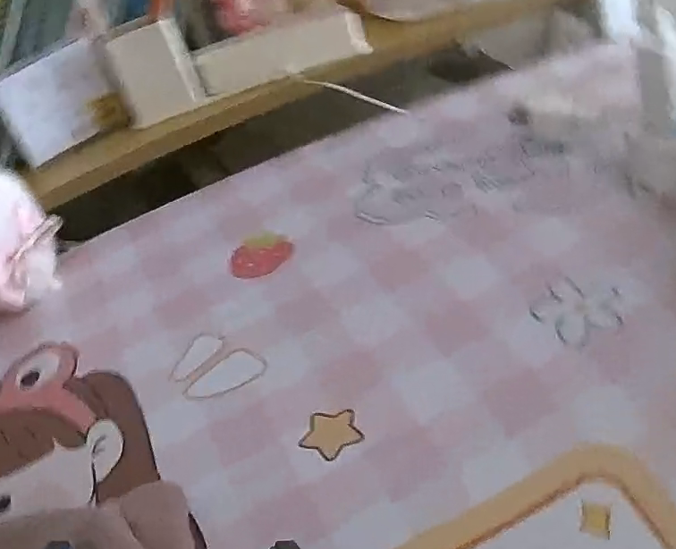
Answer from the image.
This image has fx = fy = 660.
> Are the camera and the surface at <390, 471> less than 0.4 m apart?
yes
> Next, the distance between the surface at <308, 352> and the surface at <606, 192>. In meters, please. Tell me briefly.
It's about 0.193 m.
> Where in the image can you see the mat?
<414, 303>
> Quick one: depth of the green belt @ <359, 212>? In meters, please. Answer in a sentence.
I don't see the green belt anywhere in the frame.
